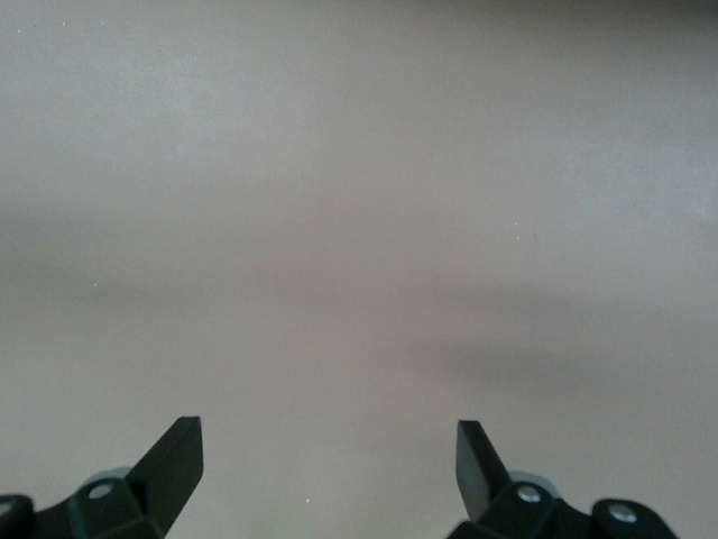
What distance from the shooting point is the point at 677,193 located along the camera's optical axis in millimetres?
533

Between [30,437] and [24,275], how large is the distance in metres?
0.243

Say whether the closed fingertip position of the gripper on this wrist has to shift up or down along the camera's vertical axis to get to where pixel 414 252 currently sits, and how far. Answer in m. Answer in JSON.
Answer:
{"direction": "up", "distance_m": 0.084}

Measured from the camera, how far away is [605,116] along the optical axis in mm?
516

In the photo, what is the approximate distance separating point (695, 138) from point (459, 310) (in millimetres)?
350

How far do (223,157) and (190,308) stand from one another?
0.203 m

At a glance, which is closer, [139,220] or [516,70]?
[516,70]

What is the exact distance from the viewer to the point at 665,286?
0.558m

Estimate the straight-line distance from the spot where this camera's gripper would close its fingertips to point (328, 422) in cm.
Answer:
47.3

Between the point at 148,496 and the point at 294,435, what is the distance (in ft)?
1.746

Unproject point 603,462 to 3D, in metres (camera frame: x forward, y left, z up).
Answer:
(0.610, -0.342, -0.271)

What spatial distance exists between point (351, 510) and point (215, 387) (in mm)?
271

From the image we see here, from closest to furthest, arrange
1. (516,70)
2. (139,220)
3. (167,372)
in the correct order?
(516,70) < (139,220) < (167,372)

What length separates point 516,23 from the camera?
19.58 inches

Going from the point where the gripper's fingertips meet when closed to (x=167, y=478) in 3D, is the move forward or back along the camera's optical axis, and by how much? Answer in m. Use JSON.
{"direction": "back", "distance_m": 0.040}

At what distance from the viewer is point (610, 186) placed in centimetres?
53.4

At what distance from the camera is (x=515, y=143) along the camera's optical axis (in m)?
0.526

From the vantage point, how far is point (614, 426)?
0.599m

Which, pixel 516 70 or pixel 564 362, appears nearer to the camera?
pixel 516 70

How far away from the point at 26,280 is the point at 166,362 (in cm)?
21.4

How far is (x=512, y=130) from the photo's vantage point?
0.523 metres

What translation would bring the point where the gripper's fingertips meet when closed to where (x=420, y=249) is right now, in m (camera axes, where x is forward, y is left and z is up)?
(0.392, -0.085, 0.087)

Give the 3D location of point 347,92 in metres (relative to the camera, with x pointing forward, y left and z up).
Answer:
(0.518, 0.017, 0.214)

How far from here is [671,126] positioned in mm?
517

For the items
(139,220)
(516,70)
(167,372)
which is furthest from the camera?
(167,372)

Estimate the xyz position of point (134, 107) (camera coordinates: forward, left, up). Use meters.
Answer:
(0.527, 0.279, 0.201)
